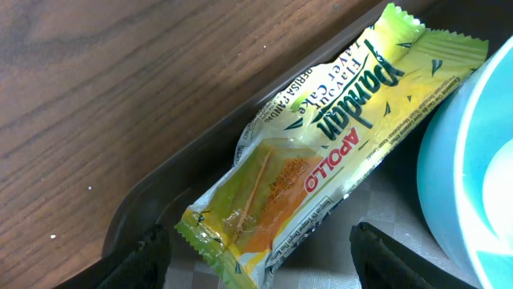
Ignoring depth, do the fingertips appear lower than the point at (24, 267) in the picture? No.
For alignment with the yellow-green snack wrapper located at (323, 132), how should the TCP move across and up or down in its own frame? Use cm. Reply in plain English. Aligning the claw with the yellow-green snack wrapper located at (323, 132) in the gripper frame takes 2.9 centimetres to the right and 2.7 centimetres up.
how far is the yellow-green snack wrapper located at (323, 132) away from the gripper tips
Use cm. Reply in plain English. The distance separating the yellow-green snack wrapper located at (323, 132) from the fingertips is 5.2 centimetres.
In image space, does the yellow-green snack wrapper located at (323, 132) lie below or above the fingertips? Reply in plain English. In the shot, the yellow-green snack wrapper located at (323, 132) is above the fingertips.
